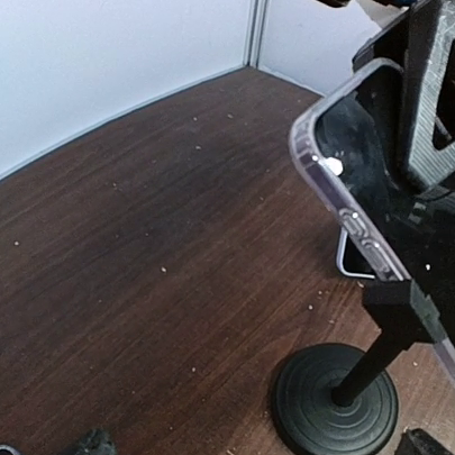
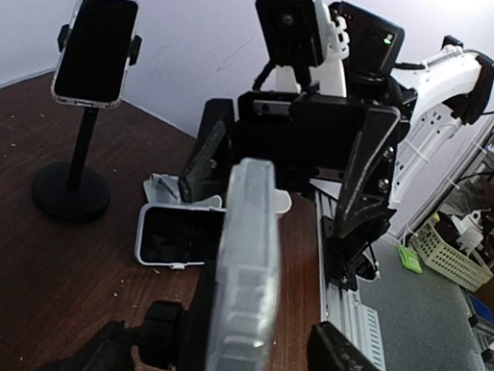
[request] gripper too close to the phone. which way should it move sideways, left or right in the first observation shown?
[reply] Left.
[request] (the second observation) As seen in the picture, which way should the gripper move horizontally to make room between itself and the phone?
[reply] Right.
